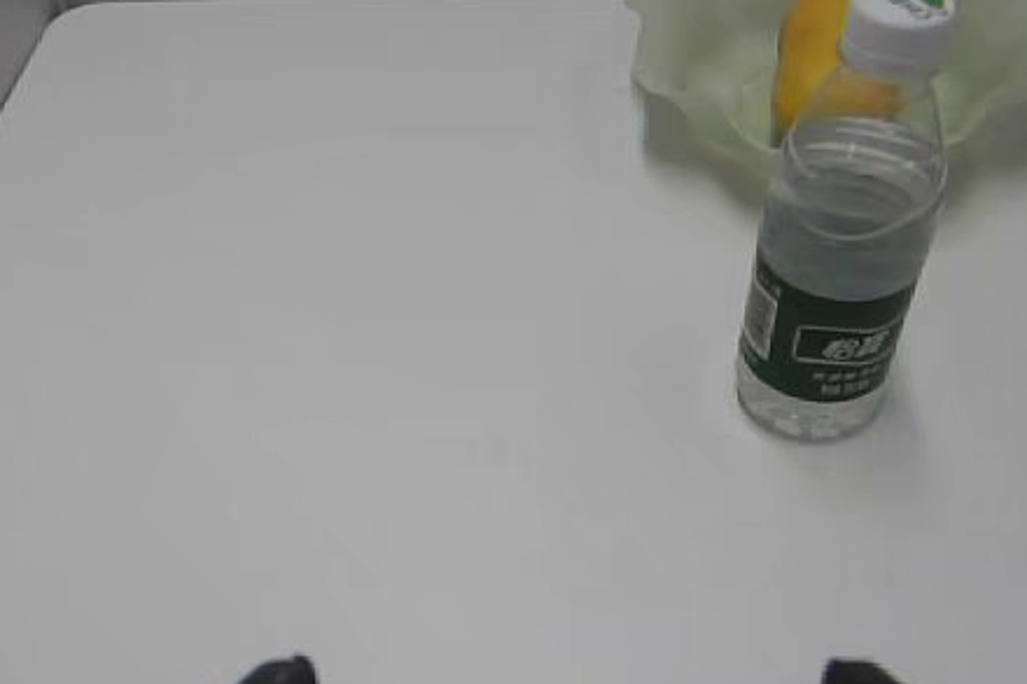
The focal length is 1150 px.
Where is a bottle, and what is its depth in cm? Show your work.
Pixel: (860, 171)
Edges: (771, 186), (932, 227)
Size in pixels = sqrt((932 - 771)^2 + (227 - 186)^2) = 166 px
Real size ≈ 5.3 cm
Distance = focal length * real size / size in pixels = 1150 * 5.3 / 166 = 36.7 cm
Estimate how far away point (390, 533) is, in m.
0.422
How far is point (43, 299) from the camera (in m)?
0.513
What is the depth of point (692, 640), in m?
0.389
